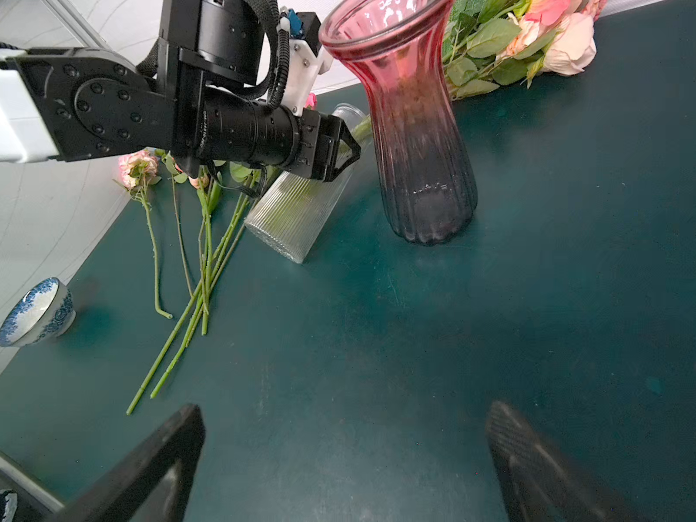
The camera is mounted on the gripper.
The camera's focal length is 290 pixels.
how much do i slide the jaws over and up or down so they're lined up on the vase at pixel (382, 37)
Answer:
Right by 2.4 centimetres / up by 12.1 centimetres
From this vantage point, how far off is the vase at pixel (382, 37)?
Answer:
18.3 centimetres
